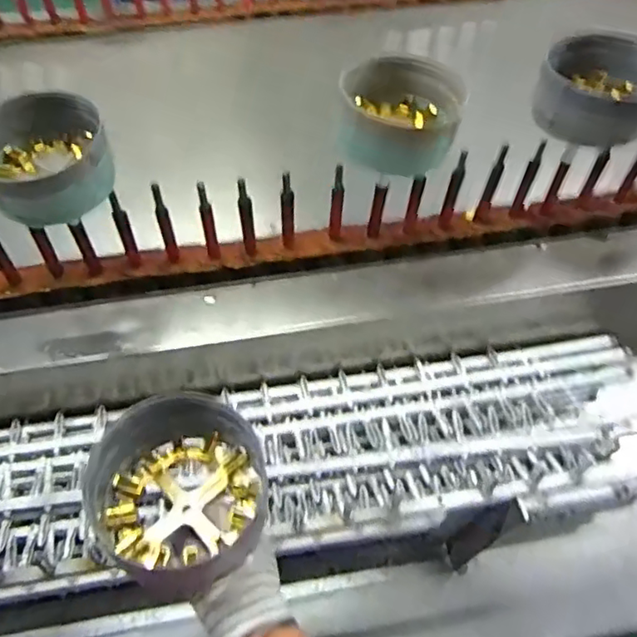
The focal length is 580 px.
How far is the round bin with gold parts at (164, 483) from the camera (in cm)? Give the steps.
Edges: (173, 393), (173, 599)
True size: about 16.9 cm
Size in the image = 599 - 393 = 206 px
Distance = focal length * true size / size in the image = 580 * 16.9 / 206 = 47.6 cm
